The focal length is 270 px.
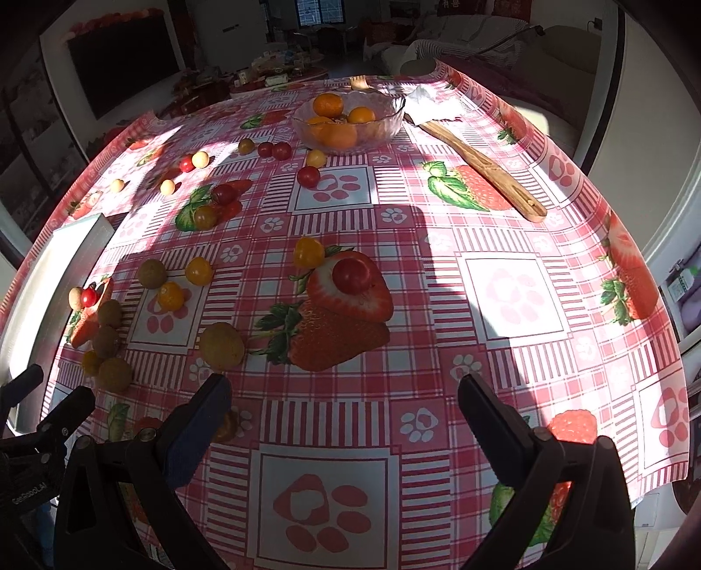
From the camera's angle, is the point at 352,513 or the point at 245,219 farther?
the point at 245,219

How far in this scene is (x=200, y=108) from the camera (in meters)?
2.275

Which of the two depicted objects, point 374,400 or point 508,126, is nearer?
point 374,400

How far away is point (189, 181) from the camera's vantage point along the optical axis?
27.6 centimetres

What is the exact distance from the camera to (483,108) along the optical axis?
0.955ft

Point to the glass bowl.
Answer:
(386,127)

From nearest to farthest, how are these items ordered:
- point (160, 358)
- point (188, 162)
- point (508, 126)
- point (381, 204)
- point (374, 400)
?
1. point (374, 400)
2. point (160, 358)
3. point (381, 204)
4. point (508, 126)
5. point (188, 162)

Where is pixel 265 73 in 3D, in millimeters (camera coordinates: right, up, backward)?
(-550, 1594, -1338)

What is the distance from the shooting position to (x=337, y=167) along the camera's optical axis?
0.804 ft

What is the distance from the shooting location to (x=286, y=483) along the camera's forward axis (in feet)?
0.358

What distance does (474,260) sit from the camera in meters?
0.171

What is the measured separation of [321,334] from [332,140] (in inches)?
7.43

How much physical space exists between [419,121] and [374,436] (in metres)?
0.346

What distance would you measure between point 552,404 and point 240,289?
212mm

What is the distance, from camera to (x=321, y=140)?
230 mm

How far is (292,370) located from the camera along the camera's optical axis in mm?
142

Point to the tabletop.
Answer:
[517, 298]

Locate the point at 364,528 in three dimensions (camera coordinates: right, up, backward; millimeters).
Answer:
(10, -108, -94)

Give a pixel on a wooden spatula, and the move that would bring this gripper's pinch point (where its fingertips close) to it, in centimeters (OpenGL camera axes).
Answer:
(478, 169), offset (13.3, 16.6, -9.3)

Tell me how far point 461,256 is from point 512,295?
4.5cm
